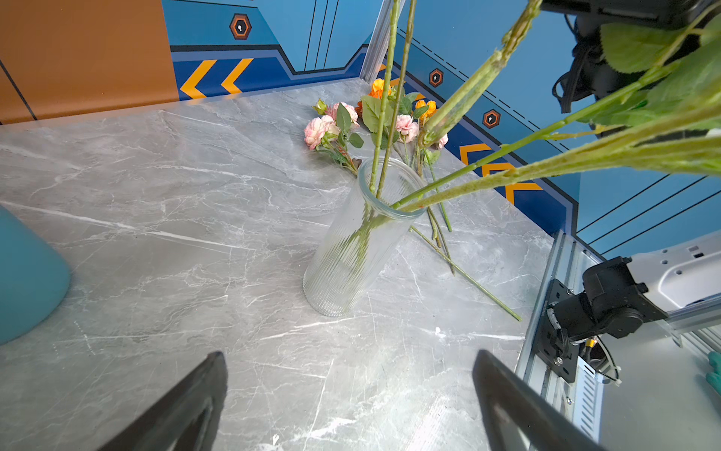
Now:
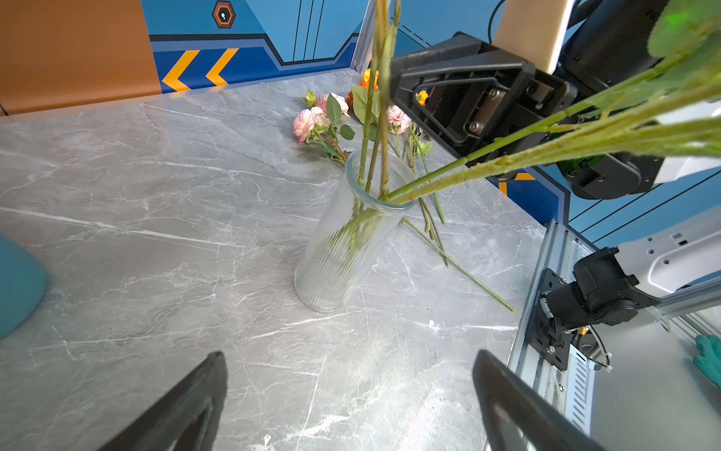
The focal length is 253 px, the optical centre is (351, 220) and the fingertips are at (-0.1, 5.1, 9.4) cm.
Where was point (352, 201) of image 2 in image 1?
[363, 207]
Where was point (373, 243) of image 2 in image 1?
[382, 250]
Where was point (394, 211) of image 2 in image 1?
[404, 218]
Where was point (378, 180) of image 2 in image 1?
[388, 187]
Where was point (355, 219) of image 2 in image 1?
[366, 225]
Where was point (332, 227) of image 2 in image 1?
[343, 233]
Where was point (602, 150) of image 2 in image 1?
[604, 165]
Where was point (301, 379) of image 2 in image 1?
[309, 381]
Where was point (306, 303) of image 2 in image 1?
[314, 306]
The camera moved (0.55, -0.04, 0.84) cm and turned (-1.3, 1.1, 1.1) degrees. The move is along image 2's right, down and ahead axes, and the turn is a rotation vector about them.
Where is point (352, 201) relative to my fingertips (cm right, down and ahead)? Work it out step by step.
Same point in image 1: (363, 207)
Lens distortion: small
Without the rotation = (363, 207) rotated by (1.3, -1.1, -1.1) degrees = (358, 201)
Shift in x = 358 - 352 = 6 px, too small to triangulate
Estimated depth ≈ 20.3 cm
Right of the camera = (x - centre x) · depth / focal length = (352 - 351) · 20.3 / 253 = 0.1 cm
Down from the camera = (y - centre y) · depth / focal length = (201 - 220) · 20.3 / 253 = -1.5 cm
From the fingertips = (right, down, depth) - fingertips = (0.1, -1.5, 20.3) - (-0.1, 5.1, 9.4) = (0.2, -6.6, 10.9) cm
Between the fingers? no
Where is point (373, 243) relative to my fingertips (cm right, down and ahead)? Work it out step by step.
Same point in image 1: (382, 250)
Lens distortion: small
Without the rotation = (382, 250) rotated by (1.3, -1.1, -1.1) degrees = (378, 244)
Shift in x = 378 - 373 = 5 px, too small to triangulate
Estimated depth ≈ 23.1 cm
Right of the camera = (x - centre x) · depth / focal length = (373 - 351) · 23.1 / 253 = 2.0 cm
Down from the camera = (y - centre y) · depth / focal length = (243 - 220) · 23.1 / 253 = 2.1 cm
From the fingertips = (right, down, depth) - fingertips = (2.0, 2.1, 23.1) - (-0.1, 5.1, 9.4) = (2.1, -3.0, 13.7) cm
Between the fingers? no
